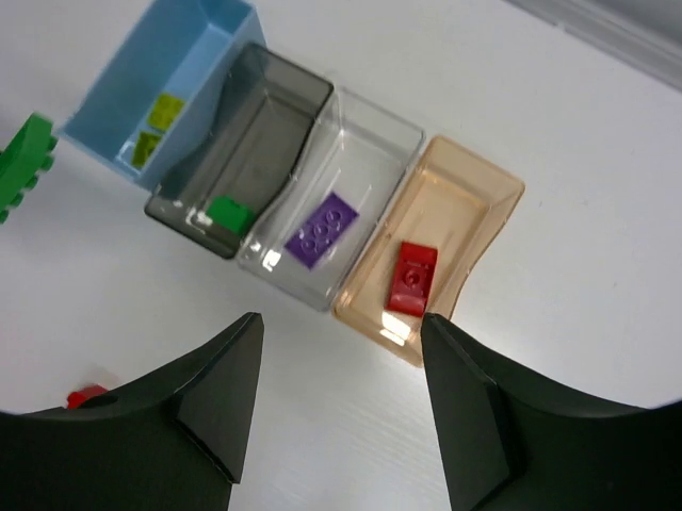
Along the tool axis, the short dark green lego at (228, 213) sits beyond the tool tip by 7 in.
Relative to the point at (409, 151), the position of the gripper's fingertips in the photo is lower.
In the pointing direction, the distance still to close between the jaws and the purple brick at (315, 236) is 7 in.
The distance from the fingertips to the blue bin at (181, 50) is 14 in.
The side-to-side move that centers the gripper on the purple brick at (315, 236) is 1 in to the left.
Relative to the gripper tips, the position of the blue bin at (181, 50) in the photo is higher.
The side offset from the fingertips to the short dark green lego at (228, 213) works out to 4 in to the left.
